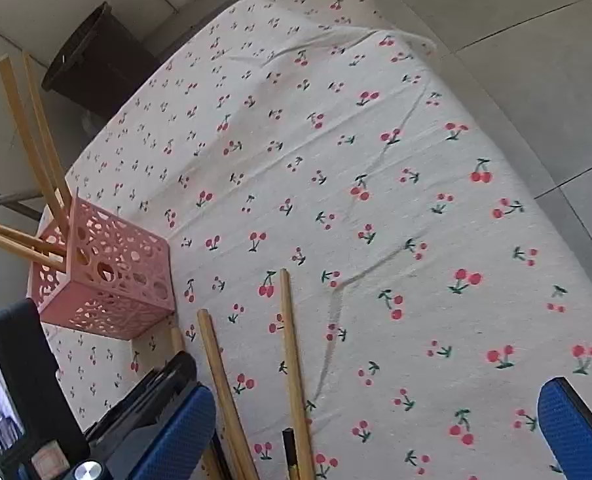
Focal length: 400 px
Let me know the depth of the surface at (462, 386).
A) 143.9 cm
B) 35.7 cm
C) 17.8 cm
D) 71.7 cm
C

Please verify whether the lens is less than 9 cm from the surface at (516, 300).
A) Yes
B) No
B

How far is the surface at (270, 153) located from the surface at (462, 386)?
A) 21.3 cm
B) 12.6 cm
A

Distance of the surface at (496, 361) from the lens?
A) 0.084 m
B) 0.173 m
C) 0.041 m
B

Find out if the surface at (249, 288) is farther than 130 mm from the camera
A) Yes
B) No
A

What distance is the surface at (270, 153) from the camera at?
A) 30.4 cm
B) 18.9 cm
A

